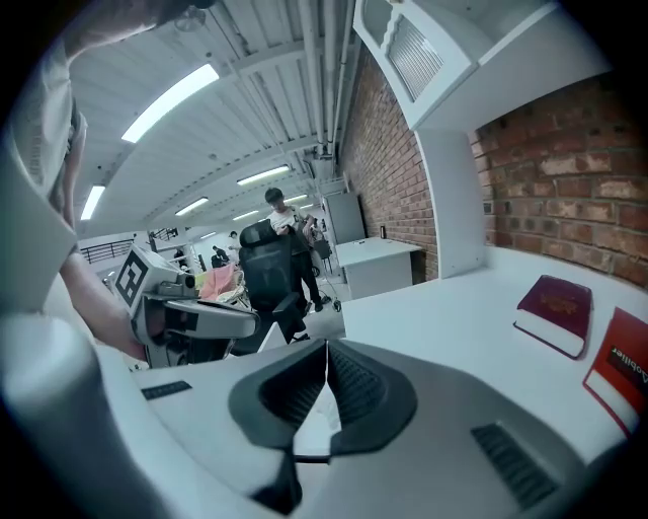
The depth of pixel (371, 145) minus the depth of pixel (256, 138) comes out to -3 ft.
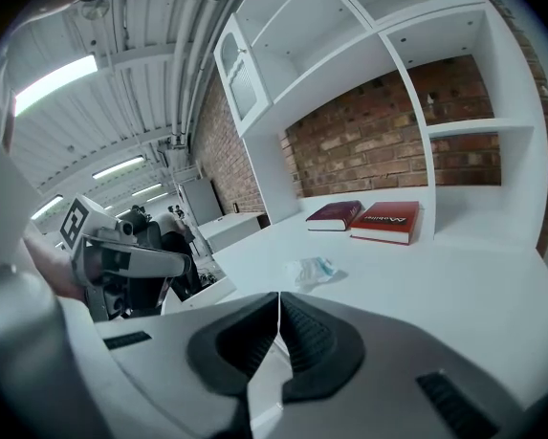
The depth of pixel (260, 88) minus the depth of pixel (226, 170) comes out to -5 ft.
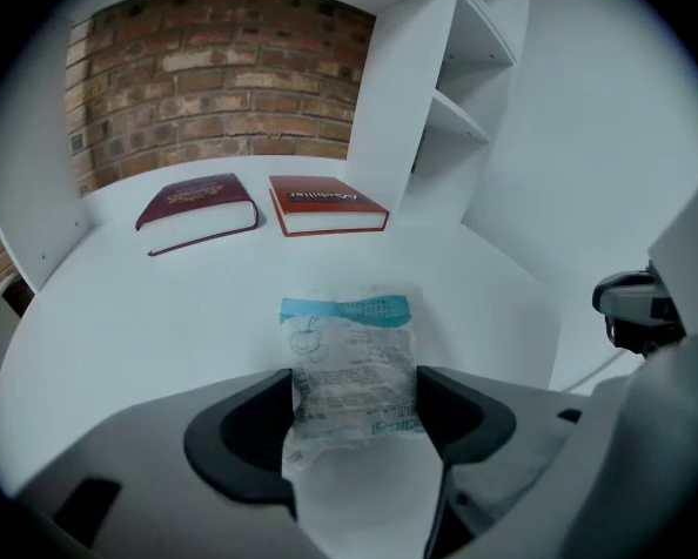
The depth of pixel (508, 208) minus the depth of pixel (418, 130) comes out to 1 ft.
